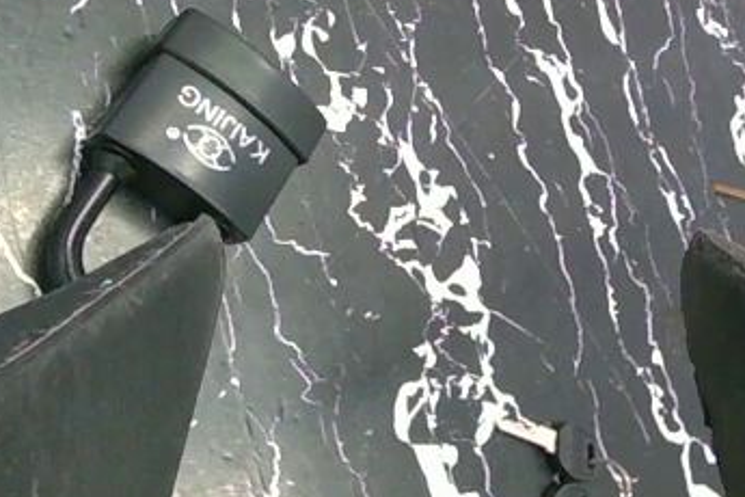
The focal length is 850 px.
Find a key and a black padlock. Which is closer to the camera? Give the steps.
Key: pixel (564, 441), depth: about 33.4 cm
Black padlock: pixel (208, 128), depth: about 24.0 cm
Depths: 24.0 < 33.4
Closer: black padlock
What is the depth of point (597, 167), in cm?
39.8
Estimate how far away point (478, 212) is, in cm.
34.0
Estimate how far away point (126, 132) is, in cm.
22.7
